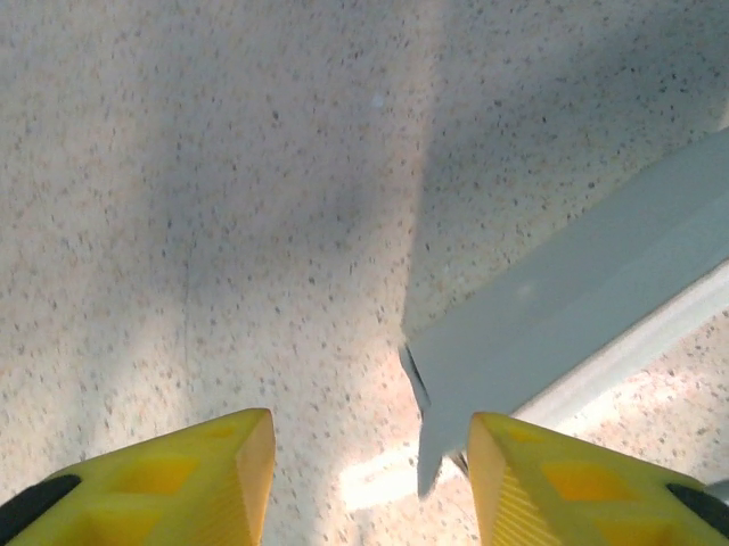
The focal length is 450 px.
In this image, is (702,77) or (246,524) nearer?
(246,524)

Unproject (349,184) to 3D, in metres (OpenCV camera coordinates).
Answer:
(-0.009, -0.053, 0.271)

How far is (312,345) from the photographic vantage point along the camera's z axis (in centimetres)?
27.1

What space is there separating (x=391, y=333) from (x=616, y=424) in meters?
0.143

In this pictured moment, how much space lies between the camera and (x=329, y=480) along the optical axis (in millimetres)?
268

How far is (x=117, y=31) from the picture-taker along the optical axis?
281 mm

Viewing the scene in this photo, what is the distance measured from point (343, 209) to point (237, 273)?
0.251 feet

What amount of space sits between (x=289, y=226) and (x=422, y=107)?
4.28 inches

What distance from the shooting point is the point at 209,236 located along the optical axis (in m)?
0.276

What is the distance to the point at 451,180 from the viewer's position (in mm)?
268

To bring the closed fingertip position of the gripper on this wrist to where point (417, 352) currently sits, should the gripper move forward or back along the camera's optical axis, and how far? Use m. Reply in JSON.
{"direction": "forward", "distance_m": 0.160}

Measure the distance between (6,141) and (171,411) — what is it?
8.07 inches

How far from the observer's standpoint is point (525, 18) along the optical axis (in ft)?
0.875

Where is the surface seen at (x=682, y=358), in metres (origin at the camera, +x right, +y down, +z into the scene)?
(0.187, 0.051, 0.258)

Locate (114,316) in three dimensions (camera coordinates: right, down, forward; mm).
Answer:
(-158, 28, 278)

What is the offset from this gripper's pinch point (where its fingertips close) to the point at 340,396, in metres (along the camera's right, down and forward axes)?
(-0.016, 0.041, 0.176)

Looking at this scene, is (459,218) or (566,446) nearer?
(566,446)

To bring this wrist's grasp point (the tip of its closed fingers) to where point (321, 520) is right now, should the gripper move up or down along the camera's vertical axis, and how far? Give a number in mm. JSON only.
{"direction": "down", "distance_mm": 117}

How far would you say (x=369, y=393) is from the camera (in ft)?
0.880

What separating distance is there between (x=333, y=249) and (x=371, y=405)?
97 mm

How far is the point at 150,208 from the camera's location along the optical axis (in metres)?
0.278

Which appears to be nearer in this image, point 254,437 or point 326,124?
point 254,437

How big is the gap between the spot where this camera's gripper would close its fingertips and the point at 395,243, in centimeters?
18.4

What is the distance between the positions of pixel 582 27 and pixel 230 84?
0.715 feet

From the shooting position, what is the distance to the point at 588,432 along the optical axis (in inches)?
10.23
